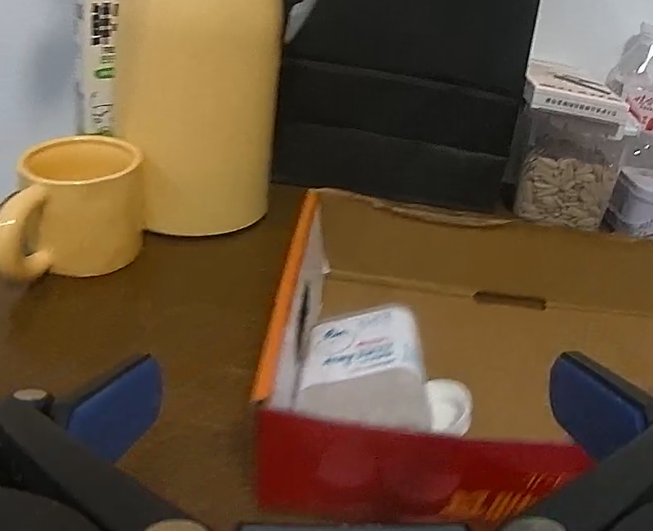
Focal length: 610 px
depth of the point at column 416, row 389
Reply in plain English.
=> Estimated at 28.6 centimetres.
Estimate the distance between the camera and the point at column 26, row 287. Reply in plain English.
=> Looks like 40.0 centimetres.
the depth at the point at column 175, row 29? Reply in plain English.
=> Looks like 40.9 centimetres.
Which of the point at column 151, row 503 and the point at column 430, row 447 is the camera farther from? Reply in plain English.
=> Farther: the point at column 430, row 447
